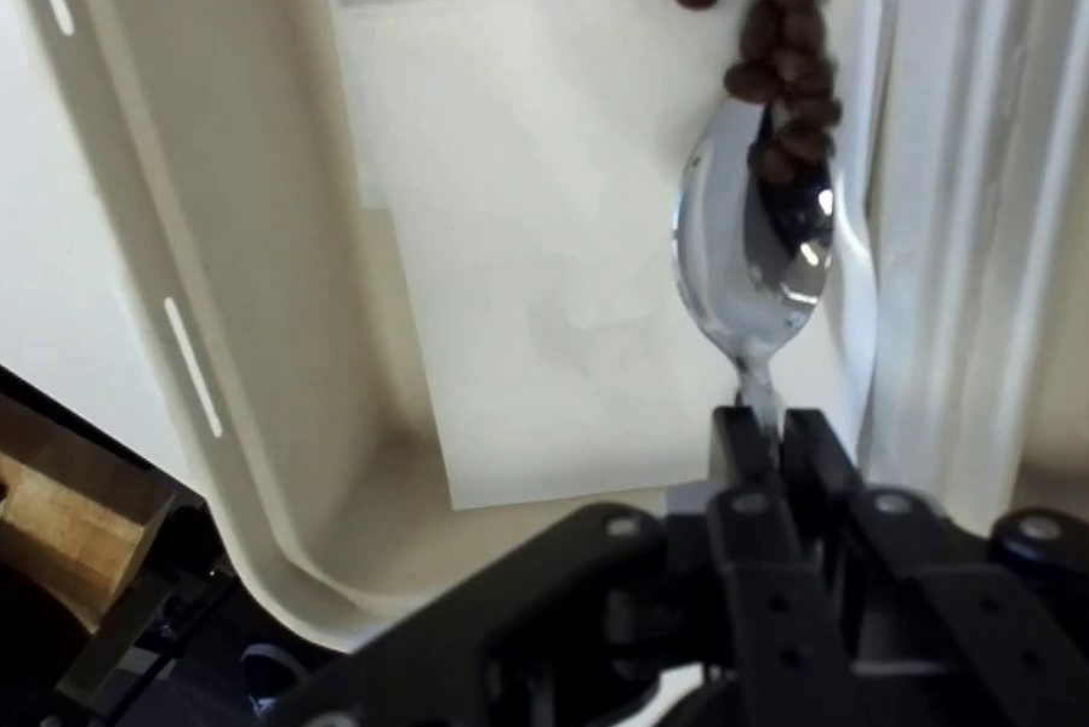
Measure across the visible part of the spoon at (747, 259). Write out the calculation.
Physical size ≈ 3.1 cm
Opposite edges: (676, 248), (827, 273)
Apparent size = √((827 - 676)² + (273 - 248)²) = 153 px
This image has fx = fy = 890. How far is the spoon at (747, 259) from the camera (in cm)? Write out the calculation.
Distance = focal length · physical size / apparent size = 890 · 3.1 / 153 = 18.0 cm
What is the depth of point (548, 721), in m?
0.107
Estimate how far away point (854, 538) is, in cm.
12.5
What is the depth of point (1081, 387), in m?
0.221
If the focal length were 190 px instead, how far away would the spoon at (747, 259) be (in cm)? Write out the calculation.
Distance = focal length · physical size / apparent size = 190 · 3.1 / 153 = 3.8 cm
